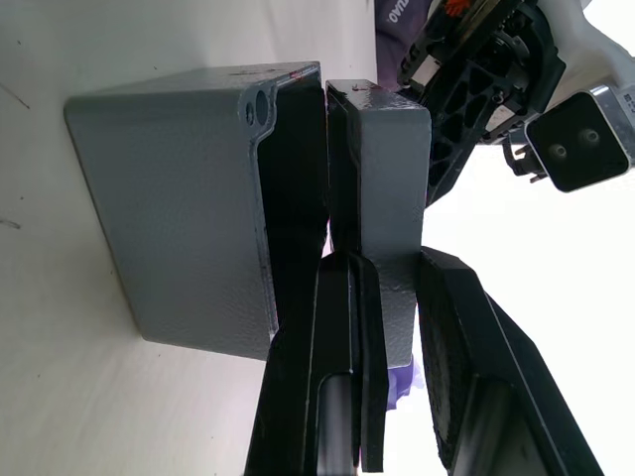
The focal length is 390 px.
The depth at the grey box at (184, 197) is 0.08 m.
The distance from the lid at (391, 160) to the grey box at (184, 197) is 0.04 m.
From where the picture was taken, the spot at (271, 301) is about 0.09 m away.
Seen from the camera, the spot at (236, 270) lies at a depth of 0.09 m.
Looking through the camera, the lid at (391, 160) is about 0.08 m away.
